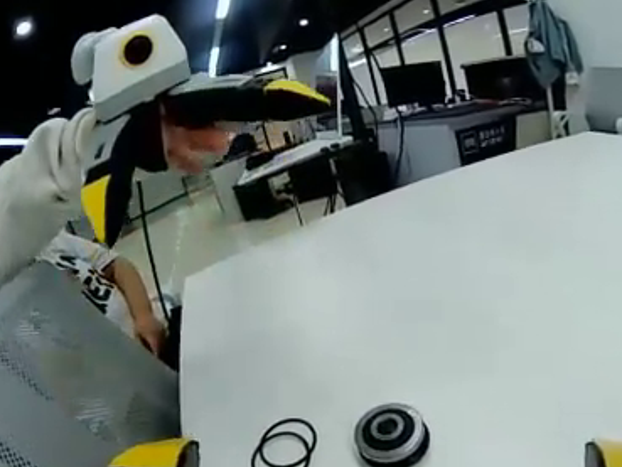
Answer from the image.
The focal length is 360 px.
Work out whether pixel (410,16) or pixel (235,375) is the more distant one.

pixel (410,16)

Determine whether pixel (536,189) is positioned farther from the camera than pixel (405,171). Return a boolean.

false

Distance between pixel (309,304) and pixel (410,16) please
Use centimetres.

445.2 centimetres

